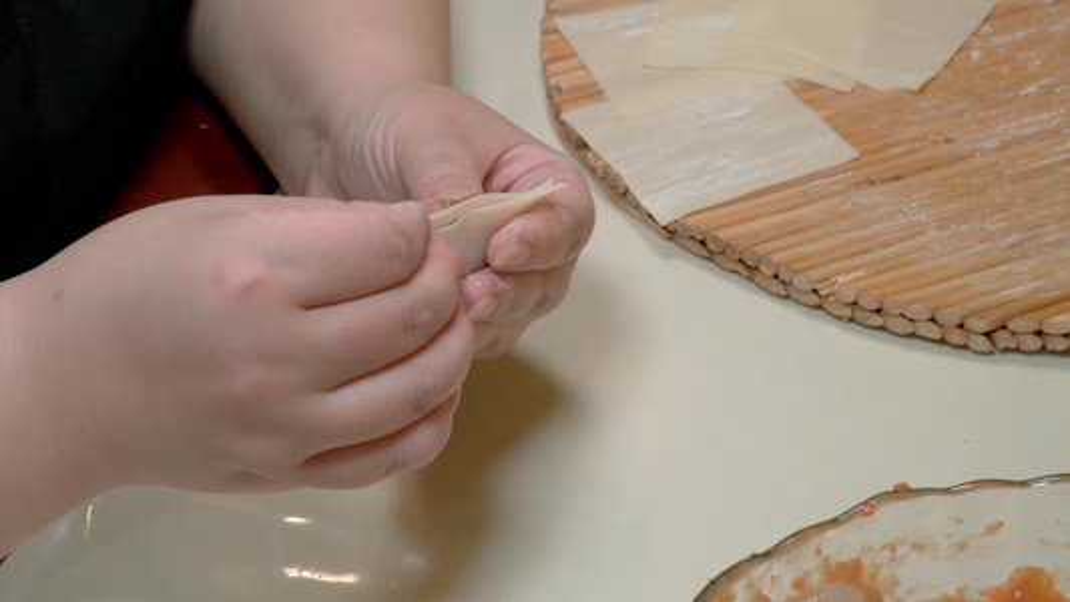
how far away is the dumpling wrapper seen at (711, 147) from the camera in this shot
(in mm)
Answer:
648
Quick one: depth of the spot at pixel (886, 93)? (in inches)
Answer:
26.2
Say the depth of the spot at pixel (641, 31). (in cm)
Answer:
69.9
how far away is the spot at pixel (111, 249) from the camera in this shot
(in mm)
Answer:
481
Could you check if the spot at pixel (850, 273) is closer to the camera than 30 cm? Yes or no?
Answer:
No
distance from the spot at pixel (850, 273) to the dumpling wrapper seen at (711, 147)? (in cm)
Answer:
8.0
